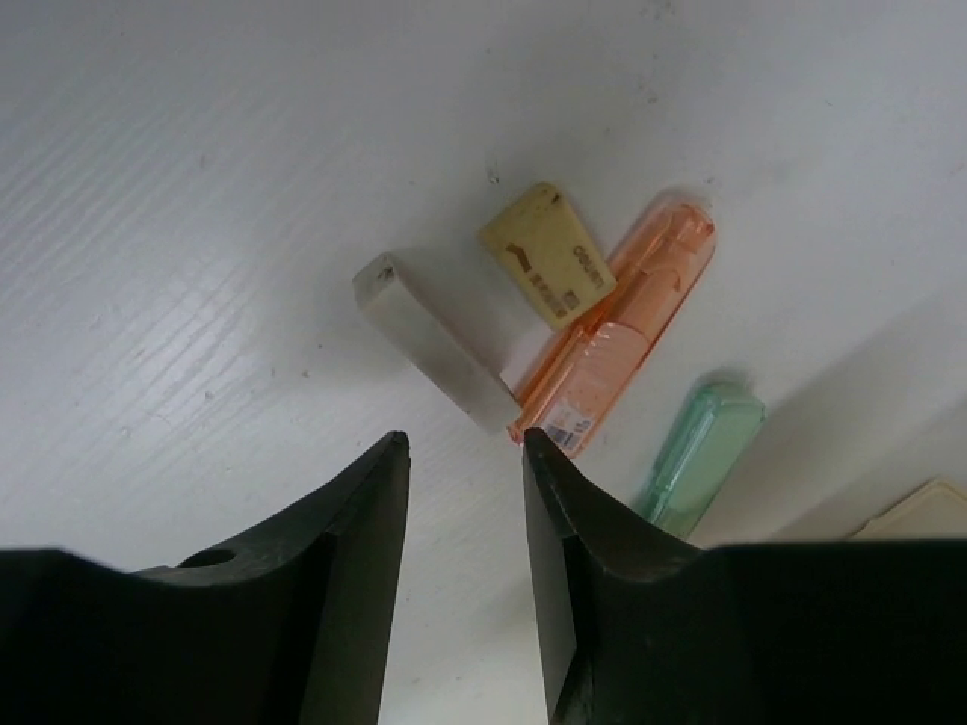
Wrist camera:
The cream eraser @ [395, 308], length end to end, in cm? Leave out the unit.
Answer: 5.7
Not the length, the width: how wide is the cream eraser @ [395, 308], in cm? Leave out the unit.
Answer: 1.3
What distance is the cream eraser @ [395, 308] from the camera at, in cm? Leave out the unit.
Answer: 14.0
